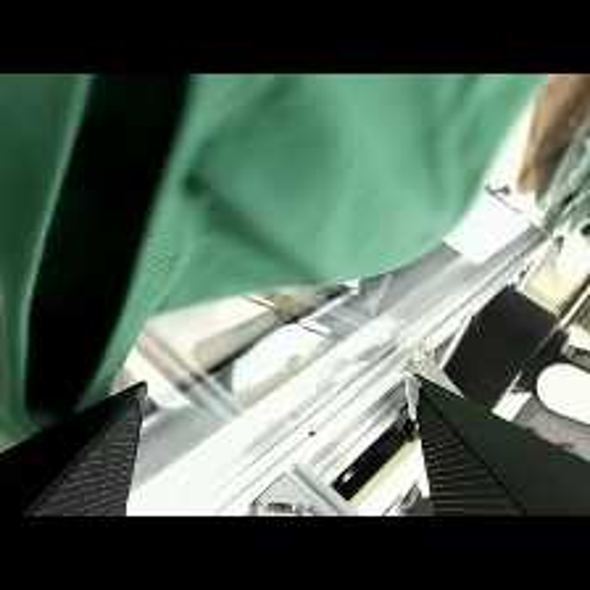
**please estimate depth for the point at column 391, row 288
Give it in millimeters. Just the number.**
481

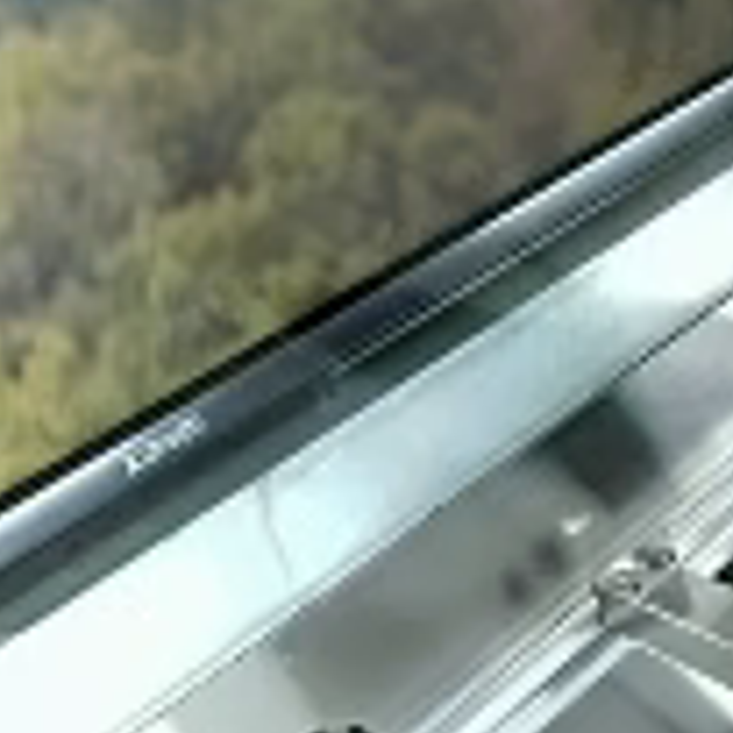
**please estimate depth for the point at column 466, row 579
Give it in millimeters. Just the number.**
524

